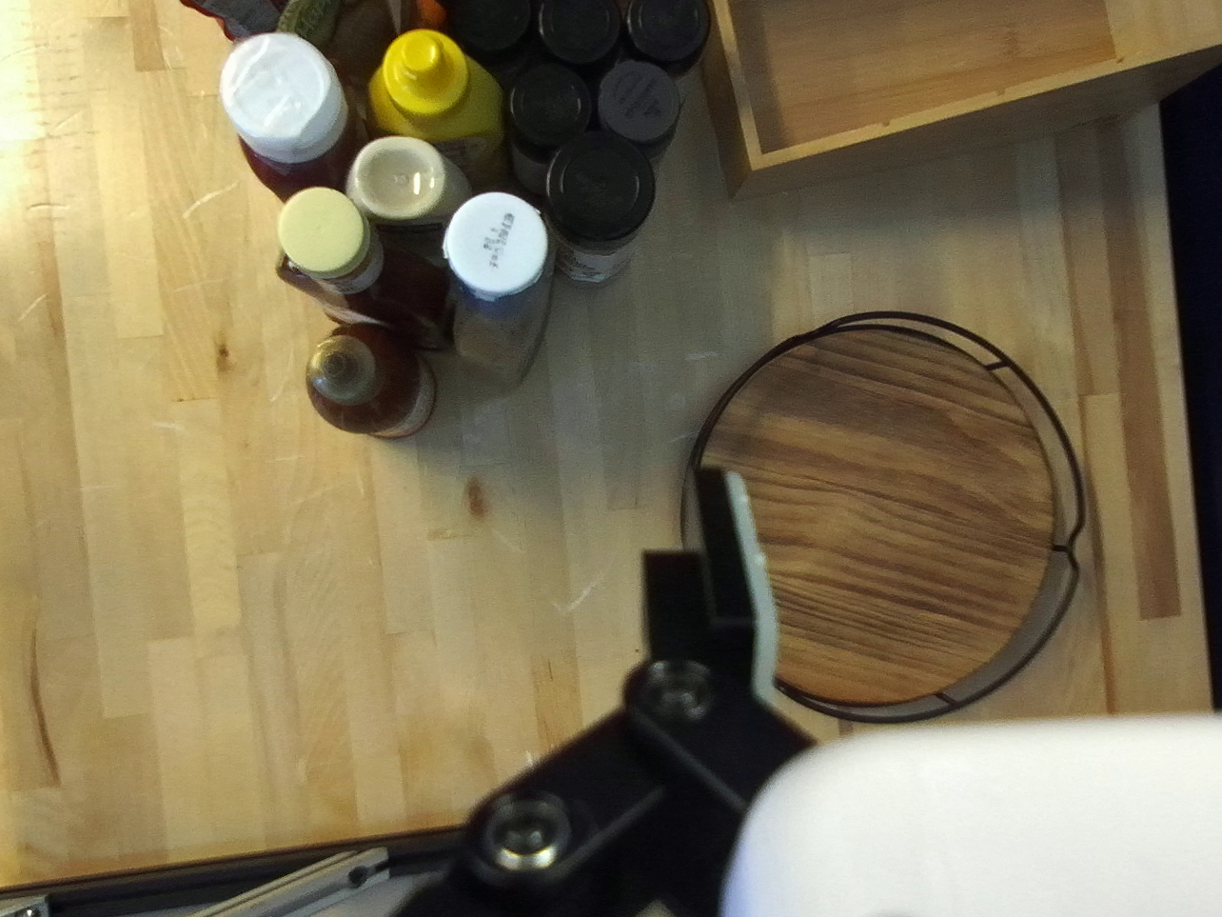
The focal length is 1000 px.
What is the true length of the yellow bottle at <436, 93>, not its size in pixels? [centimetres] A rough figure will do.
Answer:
about 7 centimetres
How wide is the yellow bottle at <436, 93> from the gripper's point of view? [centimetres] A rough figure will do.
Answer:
about 4 centimetres
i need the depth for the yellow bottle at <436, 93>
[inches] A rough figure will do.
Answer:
about 19 inches
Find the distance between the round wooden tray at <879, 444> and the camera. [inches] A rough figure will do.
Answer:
about 24 inches
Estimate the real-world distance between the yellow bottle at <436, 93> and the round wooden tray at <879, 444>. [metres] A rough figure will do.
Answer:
about 0.32 metres
